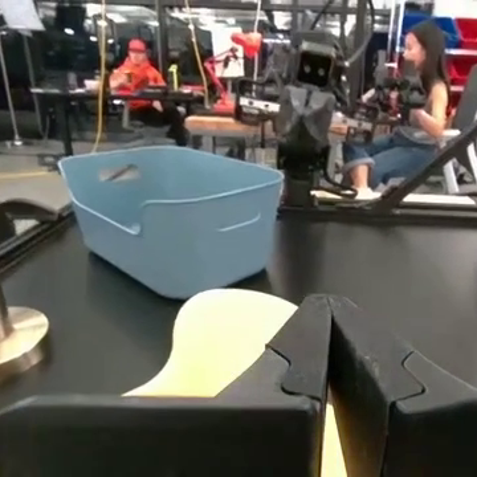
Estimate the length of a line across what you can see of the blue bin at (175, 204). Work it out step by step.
Real size ≈ 25.5 cm
Opposite edges: (75, 208), (271, 236)
Size in pixels = √((271 − 75)² + (236 − 208)²) = 198 px
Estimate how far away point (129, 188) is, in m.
0.674
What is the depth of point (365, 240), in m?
0.702
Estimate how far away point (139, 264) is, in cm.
49.2
